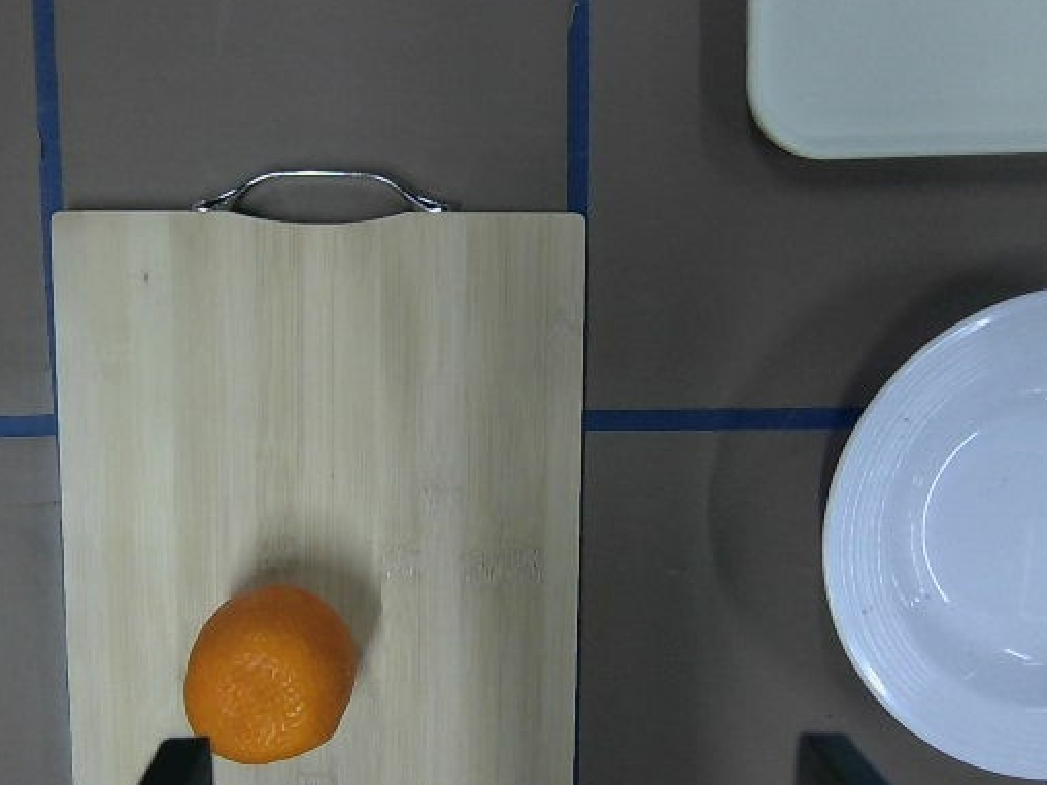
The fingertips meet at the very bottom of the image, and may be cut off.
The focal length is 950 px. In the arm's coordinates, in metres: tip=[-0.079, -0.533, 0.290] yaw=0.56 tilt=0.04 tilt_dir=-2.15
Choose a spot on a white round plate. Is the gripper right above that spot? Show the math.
White round plate: pixel (949, 520)
Going straight down, the gripper lands at: (472, 470)
Error right in the image ≈ 0.221 m
Error up in the image ≈ -0.026 m
Image right, in the arm's axes = (cos(yaw), sin(yaw)) = (cos(0.56), sin(0.56)) = (0.847, 0.531)
Image up, in the arm's axes = (-sin(yaw), cos(yaw)) = (-0.531, 0.847)
Move = error right × image right + error up × image up = 0.221 × (0.847, 0.531) + (-0.026) × (-0.531, 0.847) = (0.201, 0.095) m
New position = tip + move = (-0.079, -0.533) + (0.201, 0.095) = (0.122, -0.438) m
Length of the move = √(0.201² + 0.095²) = 0.222 m
Lined up (within 0.02 m)? 0.222 ≥ 0.02, so no
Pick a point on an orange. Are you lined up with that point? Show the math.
Orange: pixel (273, 666)
Going straight down, the gripper lands at: (472, 470)
Error right in the image ≈ -0.082 m
Error up in the image ≈ -0.069 m
Image right, in the arm's axes = (cos(yaw), sin(yaw)) = (cos(0.56), sin(0.56)) = (0.847, 0.531)
Image up, in the arm's axes = (-sin(yaw), cos(yaw)) = (-0.531, 0.847)
Move = error right × image right + error up × image up = -0.082 × (0.847, 0.531) + (-0.069) × (-0.531, 0.847) = (-0.033, -0.102) m
New position = tip + move = (-0.079, -0.533) + (-0.033, -0.102) = (-0.112, -0.635) m
Length of the move = √((-0.033)² + (-0.102)²) = 0.107 m
Lined up (within 0.02 m)? 0.107 ≥ 0.02, so no
